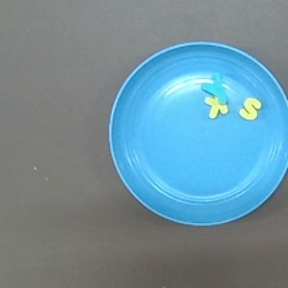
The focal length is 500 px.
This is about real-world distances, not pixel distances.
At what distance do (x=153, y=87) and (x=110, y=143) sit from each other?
7.6 cm

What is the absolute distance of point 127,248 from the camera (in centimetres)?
58.8

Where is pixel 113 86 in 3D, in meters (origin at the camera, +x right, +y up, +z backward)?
(-0.032, 0.064, -0.568)

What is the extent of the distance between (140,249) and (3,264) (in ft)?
0.54

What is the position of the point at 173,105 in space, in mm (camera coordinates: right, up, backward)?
(33, 42, -552)

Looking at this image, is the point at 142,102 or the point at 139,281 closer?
the point at 142,102

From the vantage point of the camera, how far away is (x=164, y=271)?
585mm

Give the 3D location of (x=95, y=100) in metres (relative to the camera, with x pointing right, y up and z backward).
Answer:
(-0.053, 0.048, -0.573)

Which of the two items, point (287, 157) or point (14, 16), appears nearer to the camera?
point (287, 157)

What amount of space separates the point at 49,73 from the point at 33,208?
0.16 metres

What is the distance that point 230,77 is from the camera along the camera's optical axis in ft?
1.77

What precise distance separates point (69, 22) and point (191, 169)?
0.688ft

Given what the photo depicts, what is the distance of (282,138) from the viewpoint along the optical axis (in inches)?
20.80

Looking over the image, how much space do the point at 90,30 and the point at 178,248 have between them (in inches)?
10.41

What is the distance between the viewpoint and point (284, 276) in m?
0.56

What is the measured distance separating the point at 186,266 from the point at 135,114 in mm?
185

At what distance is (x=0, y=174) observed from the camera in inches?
23.67

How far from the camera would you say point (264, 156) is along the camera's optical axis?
0.54 meters

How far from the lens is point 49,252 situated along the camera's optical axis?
603 mm

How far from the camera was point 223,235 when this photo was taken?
22.39 inches

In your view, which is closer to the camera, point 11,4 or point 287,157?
point 287,157
